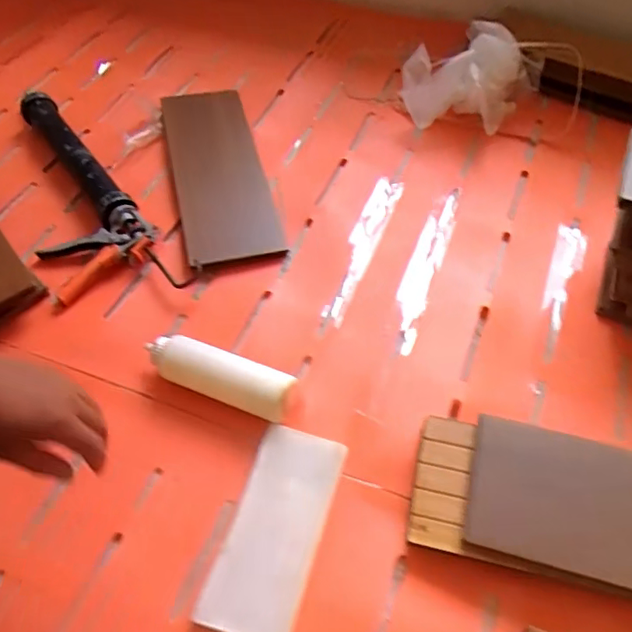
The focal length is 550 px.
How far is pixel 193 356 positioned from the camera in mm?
712

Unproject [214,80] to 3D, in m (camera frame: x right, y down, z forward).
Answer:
(-0.210, -0.487, 1.145)

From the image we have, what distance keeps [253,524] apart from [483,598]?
0.258 metres

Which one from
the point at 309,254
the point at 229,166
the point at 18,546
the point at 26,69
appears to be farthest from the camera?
the point at 26,69

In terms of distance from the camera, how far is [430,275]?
849 mm

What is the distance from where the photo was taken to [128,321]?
31.95 inches

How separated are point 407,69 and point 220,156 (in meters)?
0.404

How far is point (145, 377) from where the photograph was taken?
74.4 centimetres

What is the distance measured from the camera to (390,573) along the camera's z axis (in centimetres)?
60.2

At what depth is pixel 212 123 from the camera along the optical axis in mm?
1017

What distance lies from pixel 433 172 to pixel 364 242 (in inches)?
9.09

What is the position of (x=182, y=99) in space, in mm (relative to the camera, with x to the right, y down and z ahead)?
(-251, -407, 1041)

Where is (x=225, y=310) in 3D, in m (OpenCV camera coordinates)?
(-0.134, -0.009, 0.821)

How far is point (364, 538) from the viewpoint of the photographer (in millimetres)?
620

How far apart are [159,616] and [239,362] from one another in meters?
0.293

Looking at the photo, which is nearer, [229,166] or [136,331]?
[136,331]

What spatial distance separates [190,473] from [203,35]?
0.905 meters

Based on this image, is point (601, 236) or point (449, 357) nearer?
point (449, 357)

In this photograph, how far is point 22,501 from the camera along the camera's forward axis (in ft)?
2.139

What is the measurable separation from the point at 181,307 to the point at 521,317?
49.3cm

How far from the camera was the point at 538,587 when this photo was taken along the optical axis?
22.85 inches

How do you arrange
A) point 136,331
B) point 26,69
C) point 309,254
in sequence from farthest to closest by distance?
point 26,69, point 309,254, point 136,331

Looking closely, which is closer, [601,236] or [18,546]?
[18,546]
